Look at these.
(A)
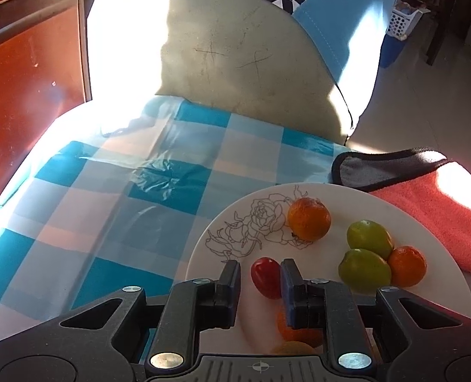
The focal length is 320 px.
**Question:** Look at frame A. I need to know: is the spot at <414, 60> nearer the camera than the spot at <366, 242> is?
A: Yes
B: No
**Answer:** B

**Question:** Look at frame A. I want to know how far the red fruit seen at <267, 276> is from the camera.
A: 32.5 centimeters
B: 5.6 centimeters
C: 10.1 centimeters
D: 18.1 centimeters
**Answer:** D

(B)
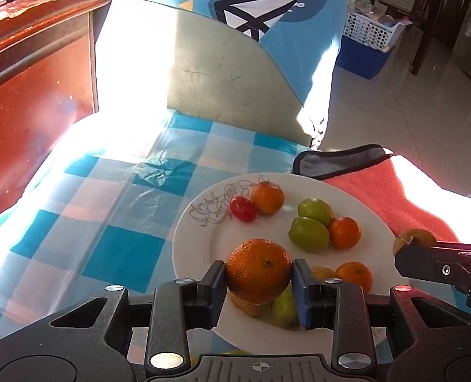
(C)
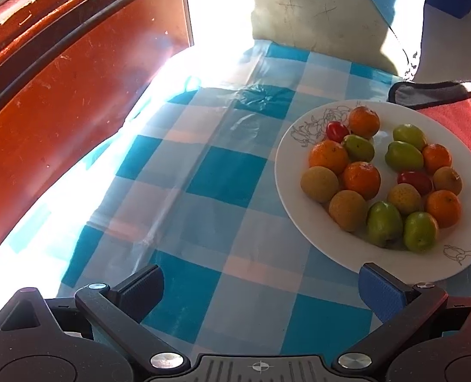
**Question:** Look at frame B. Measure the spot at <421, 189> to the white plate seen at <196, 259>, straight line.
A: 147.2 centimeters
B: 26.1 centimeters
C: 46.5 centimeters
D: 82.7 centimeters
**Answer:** B

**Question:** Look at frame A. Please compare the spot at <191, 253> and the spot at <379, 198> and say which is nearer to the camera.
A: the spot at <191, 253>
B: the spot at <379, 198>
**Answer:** A

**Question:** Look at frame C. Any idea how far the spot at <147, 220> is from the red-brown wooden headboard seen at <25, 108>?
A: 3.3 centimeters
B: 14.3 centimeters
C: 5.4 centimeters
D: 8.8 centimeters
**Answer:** B

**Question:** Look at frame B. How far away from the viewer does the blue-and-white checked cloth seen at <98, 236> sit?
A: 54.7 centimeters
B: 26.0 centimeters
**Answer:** B

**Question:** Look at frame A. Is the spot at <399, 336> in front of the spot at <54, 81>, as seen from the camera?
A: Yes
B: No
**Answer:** A

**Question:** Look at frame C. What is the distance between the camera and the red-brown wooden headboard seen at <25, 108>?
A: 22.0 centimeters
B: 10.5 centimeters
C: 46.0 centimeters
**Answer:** A

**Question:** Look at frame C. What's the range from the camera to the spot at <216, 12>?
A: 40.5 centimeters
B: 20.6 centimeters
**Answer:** A

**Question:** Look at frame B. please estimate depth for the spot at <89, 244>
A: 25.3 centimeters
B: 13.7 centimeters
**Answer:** A

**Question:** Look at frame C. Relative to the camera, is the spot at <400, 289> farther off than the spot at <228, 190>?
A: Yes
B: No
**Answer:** B

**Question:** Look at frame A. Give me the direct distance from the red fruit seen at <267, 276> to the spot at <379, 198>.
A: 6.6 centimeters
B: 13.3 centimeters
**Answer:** B

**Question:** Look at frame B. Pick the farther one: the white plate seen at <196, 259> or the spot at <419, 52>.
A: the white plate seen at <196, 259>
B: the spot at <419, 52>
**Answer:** B

